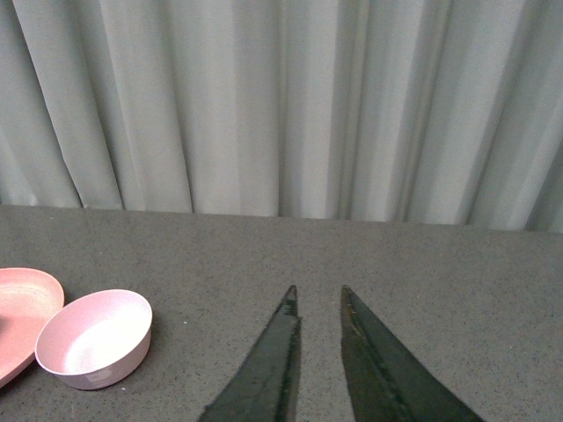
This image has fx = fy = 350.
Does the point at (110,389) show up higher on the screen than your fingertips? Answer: No.
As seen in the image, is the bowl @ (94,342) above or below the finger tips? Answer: The bowl @ (94,342) appears below the finger tips in the image.
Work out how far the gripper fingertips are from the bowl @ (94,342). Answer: About 43.0 centimeters from the bowl @ (94,342).
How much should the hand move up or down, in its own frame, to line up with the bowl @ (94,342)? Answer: Go 28.2 centimeters down.
